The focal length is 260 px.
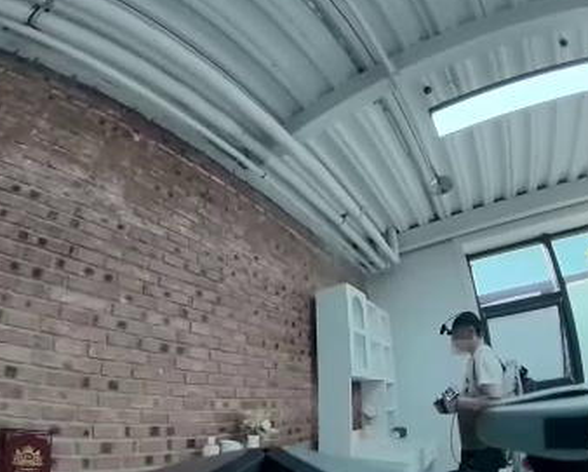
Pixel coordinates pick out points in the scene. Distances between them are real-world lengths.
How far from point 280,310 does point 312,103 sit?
139.1 centimetres

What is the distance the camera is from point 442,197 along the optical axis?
2.529m

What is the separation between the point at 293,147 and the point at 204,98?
0.570m

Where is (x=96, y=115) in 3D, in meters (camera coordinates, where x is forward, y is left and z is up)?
(1.099, 0.930, 0.658)

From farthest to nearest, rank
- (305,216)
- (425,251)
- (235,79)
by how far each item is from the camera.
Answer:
(425,251)
(305,216)
(235,79)

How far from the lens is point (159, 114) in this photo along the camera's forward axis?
55.09 inches

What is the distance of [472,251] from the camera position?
2.634m

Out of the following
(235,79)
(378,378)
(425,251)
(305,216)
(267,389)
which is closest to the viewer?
(267,389)

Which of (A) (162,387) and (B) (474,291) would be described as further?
(B) (474,291)

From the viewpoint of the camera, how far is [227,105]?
1.495 m

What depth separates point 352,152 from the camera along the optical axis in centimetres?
212.5

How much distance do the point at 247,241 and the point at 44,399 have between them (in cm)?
131.5

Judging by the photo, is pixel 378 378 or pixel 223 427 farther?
pixel 378 378

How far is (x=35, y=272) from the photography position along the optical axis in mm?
649

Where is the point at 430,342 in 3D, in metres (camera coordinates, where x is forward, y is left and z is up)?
(2.245, -1.328, -0.932)

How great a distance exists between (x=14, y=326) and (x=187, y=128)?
4.465ft

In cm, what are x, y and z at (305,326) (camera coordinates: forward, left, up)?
(175.8, -8.9, -62.5)

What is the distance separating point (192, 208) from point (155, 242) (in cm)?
32.8

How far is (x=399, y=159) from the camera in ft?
7.154

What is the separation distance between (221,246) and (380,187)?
163.4cm

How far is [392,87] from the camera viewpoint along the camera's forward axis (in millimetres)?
1479

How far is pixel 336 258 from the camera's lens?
2.588m

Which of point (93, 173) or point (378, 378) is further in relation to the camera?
point (378, 378)
